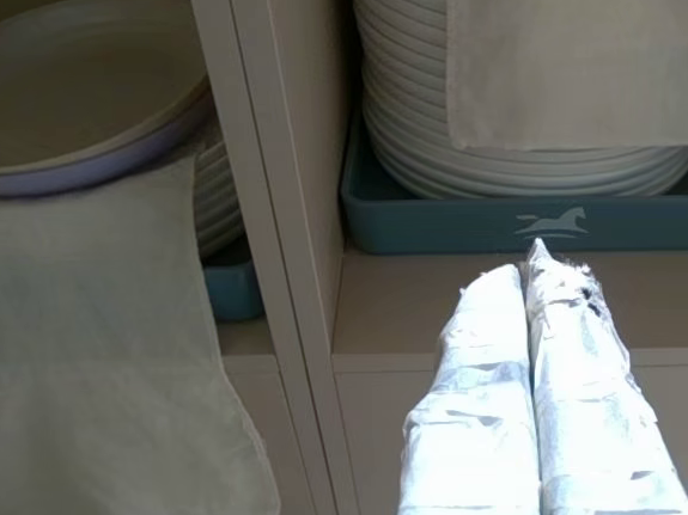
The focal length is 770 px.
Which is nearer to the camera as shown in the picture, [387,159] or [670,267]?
[670,267]

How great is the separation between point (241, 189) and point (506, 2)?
0.16 metres

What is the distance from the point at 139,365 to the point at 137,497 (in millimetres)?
94

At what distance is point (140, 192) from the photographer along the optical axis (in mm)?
444

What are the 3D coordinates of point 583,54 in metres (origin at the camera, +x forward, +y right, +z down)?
(0.397, 0.125, -0.106)

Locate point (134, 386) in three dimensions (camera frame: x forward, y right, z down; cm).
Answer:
(45.8, -11.7, 7.4)

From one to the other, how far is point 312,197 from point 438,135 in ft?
0.33

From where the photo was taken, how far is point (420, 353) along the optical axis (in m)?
0.43

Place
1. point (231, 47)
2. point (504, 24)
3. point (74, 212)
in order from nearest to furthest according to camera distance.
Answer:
point (231, 47) < point (504, 24) < point (74, 212)

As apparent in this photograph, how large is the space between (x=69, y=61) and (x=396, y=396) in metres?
0.31

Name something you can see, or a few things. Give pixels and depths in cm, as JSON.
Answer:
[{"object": "trays", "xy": [548, 221], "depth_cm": 46.2}]

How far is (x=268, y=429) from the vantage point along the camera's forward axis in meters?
0.48

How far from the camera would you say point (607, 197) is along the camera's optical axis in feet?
1.48

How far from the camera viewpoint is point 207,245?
1.479 feet

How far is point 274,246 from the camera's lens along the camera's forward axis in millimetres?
390

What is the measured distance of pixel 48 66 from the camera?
555 millimetres

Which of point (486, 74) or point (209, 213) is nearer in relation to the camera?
point (486, 74)

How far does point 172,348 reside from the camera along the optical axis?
0.45 metres
